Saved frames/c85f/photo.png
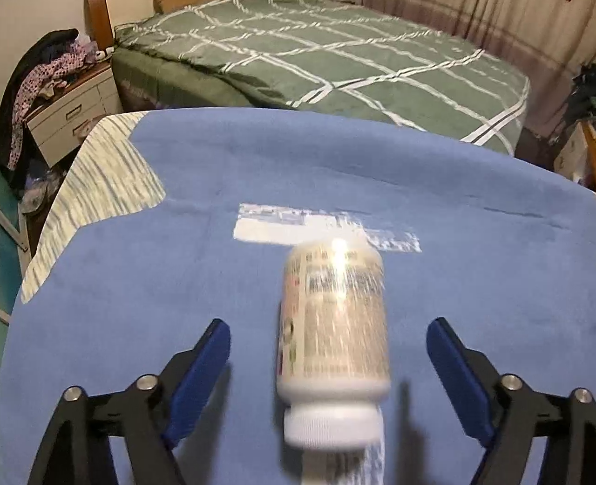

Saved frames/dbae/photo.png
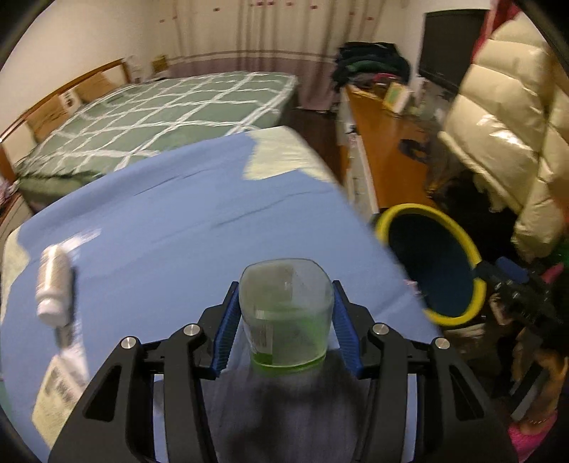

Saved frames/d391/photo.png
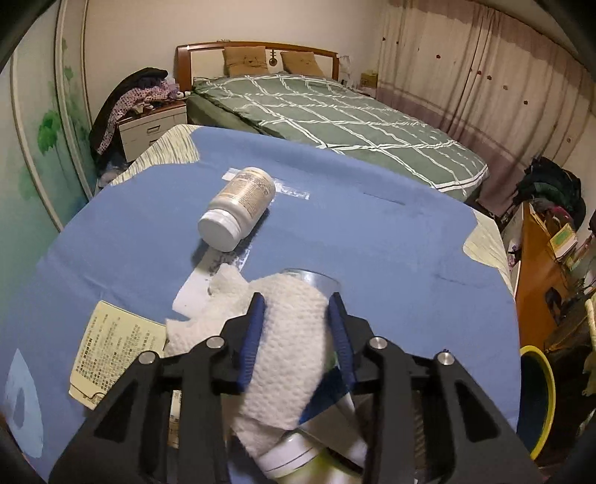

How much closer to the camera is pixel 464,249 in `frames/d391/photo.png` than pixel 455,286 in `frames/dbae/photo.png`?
8.0 centimetres
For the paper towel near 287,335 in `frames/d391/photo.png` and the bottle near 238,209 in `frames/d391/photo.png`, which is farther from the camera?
the bottle
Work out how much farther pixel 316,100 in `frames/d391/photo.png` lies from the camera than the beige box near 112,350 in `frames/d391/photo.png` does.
about 138.5 centimetres
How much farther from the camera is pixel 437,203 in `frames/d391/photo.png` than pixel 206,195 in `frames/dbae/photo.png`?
4.0 centimetres
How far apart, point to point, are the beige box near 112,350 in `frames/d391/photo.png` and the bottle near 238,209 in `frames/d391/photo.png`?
about 15.0 centimetres
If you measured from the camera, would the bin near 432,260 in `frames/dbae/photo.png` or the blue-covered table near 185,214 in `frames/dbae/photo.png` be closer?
the blue-covered table
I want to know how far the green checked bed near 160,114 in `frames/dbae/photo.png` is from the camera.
about 93.2 centimetres
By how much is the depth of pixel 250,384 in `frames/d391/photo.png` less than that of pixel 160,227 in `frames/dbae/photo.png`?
13.4 centimetres
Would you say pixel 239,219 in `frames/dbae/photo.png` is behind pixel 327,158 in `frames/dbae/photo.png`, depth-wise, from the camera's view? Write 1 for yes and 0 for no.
0
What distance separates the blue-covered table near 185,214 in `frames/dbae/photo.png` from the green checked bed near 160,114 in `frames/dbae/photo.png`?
about 109.9 centimetres
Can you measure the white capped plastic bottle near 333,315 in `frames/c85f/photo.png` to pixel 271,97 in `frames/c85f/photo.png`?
about 63.4 centimetres
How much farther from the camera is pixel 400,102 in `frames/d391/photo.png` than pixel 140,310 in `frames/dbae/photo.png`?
219.1 centimetres
